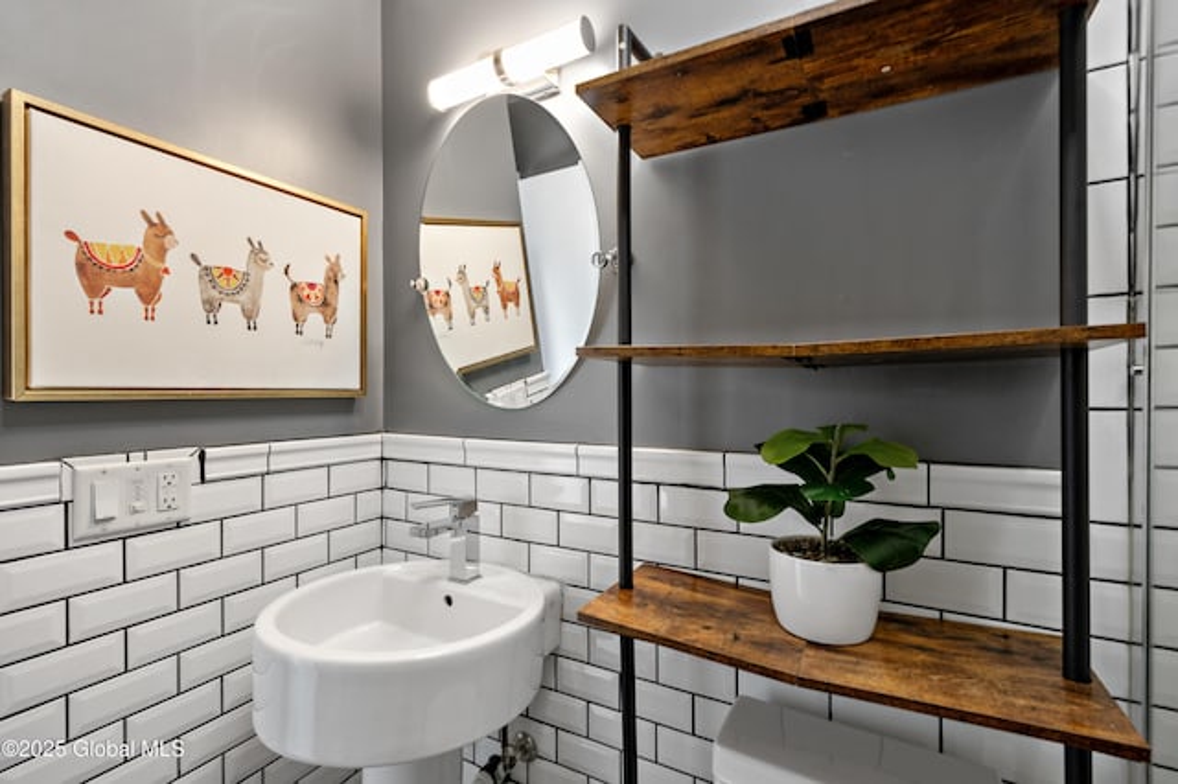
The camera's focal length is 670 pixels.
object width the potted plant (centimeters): 22.8
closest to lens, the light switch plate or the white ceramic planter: white ceramic planter
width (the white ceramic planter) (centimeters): 11.8
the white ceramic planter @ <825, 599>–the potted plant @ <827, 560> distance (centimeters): 4.0
